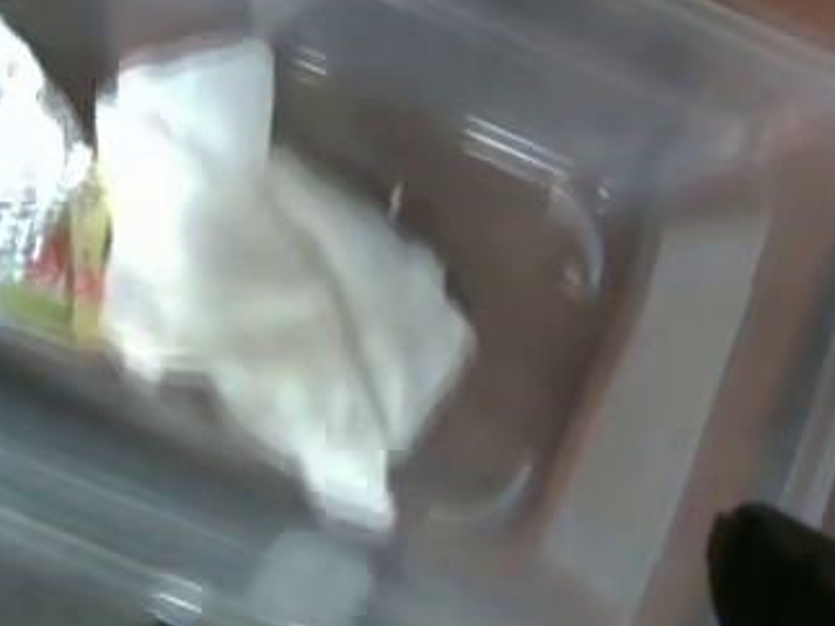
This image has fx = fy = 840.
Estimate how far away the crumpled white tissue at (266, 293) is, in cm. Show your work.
True size ≈ 12.3 cm
Endpoints: (106, 96), (399, 458)
Size in the image = √((399 - 106)² + (458 - 96)²) = 466 px
Distance from the camera = focal length × true size / size in the image = 840 × 12.3 / 466 = 22.2 cm
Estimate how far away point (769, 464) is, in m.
0.223
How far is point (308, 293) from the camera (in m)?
0.215
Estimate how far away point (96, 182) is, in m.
0.220
